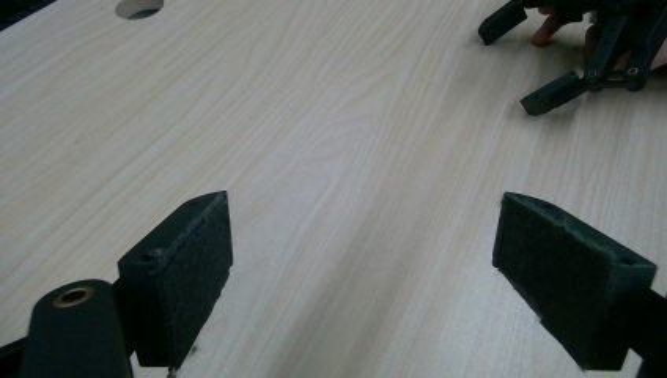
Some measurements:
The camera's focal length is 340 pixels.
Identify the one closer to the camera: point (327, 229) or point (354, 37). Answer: Point (327, 229), by the look of it.
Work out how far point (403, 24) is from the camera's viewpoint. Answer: Around 34.7 cm.
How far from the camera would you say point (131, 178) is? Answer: Somewhere near 24.6 cm.
